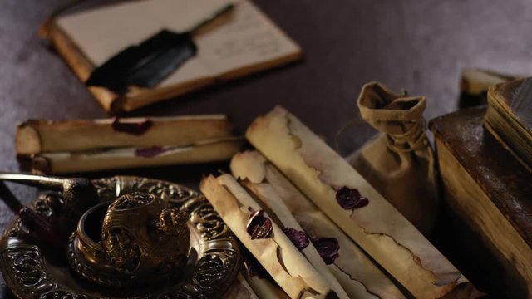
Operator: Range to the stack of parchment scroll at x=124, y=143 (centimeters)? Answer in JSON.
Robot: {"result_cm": 125.4}
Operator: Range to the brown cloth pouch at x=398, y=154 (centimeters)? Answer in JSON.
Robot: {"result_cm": 115.3}
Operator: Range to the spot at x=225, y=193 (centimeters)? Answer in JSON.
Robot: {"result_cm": 114.7}
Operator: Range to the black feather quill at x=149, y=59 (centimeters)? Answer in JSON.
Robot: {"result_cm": 139.5}
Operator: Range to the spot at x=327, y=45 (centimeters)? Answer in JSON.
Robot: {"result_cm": 146.7}
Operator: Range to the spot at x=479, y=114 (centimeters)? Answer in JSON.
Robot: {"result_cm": 117.7}
